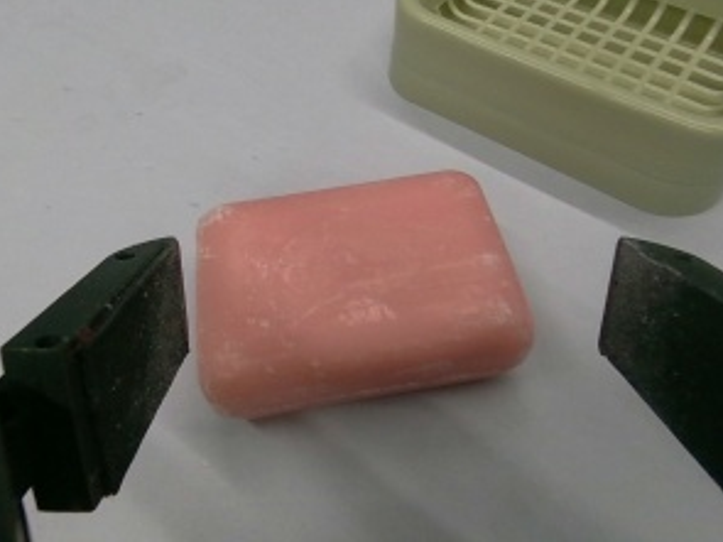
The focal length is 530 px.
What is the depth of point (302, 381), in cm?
11.6
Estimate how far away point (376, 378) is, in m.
0.118
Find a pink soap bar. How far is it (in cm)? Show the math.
Pixel: (363, 302)
Endpoints: (197, 319), (510, 264)
Size in the image = sqrt((510 - 197)^2 + (319 - 264)^2) = 318 px
Real size: about 7.4 cm
Depth = focal length * real size / size in the image = 530 * 7.4 / 318 = 12.3 cm
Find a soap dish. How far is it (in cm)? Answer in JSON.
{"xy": [616, 60], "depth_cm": 18.3}
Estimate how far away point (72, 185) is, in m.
0.184
